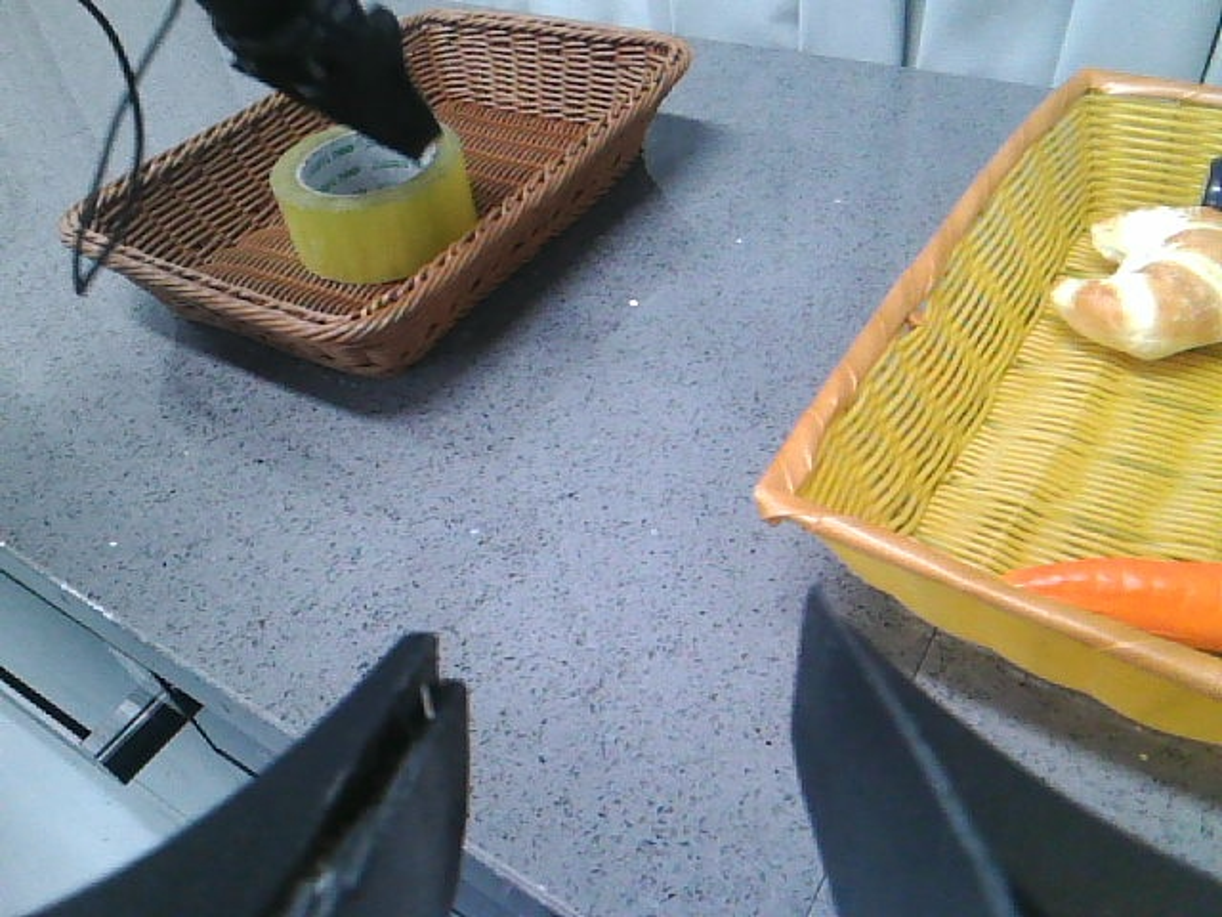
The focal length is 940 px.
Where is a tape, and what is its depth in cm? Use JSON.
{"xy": [371, 211], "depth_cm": 51.1}
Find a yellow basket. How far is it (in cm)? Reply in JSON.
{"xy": [974, 444], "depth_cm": 41.0}
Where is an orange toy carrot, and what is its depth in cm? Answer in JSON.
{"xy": [1169, 600], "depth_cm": 30.6}
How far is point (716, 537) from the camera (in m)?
0.403
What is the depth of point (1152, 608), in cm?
30.7
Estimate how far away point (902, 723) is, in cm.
8.6
